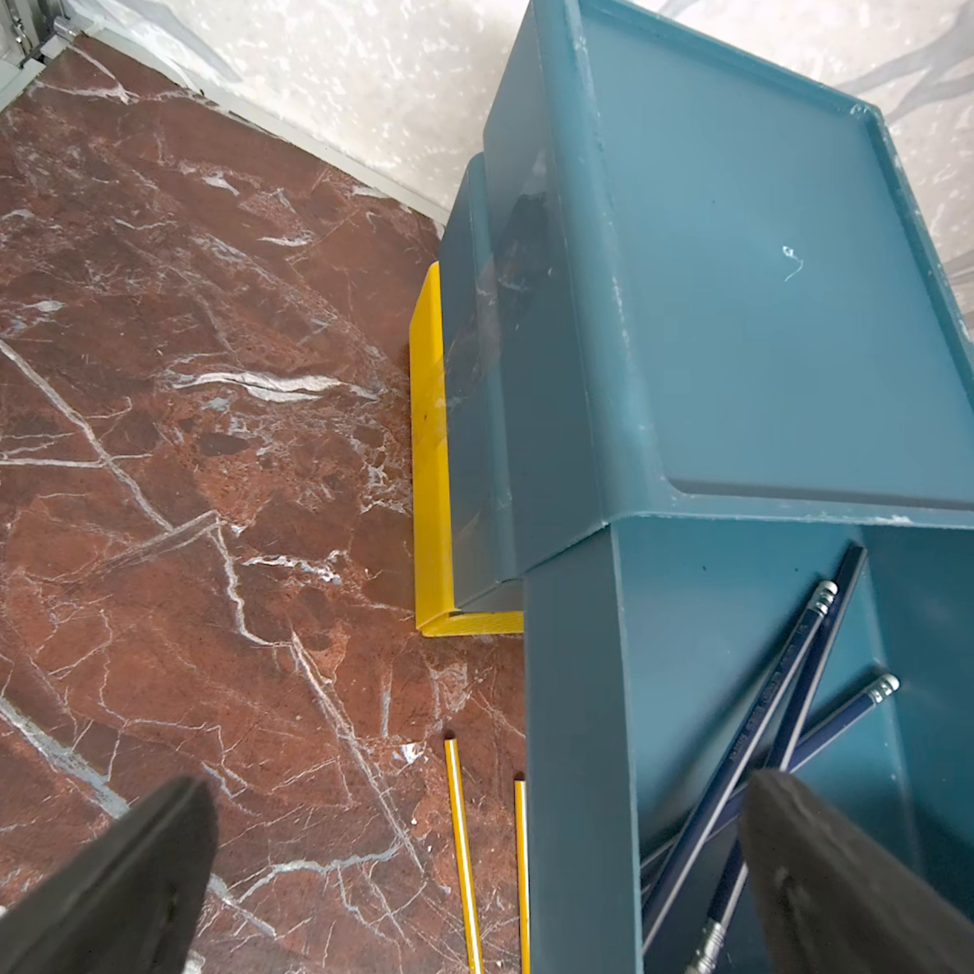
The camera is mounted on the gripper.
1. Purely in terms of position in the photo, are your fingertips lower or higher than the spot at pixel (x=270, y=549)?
lower
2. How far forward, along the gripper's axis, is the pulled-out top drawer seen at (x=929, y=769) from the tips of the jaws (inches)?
3.8 in
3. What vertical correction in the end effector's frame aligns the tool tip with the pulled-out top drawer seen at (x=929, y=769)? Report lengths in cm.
11.7 cm down
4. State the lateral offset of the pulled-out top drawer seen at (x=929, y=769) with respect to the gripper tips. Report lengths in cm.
19.2 cm right
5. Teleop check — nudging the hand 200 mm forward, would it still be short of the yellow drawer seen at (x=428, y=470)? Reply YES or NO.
YES
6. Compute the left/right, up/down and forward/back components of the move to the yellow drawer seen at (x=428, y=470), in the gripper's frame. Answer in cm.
2.8 cm left; 5.2 cm down; 23.9 cm forward
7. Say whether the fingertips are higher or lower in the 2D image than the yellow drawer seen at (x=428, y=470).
lower
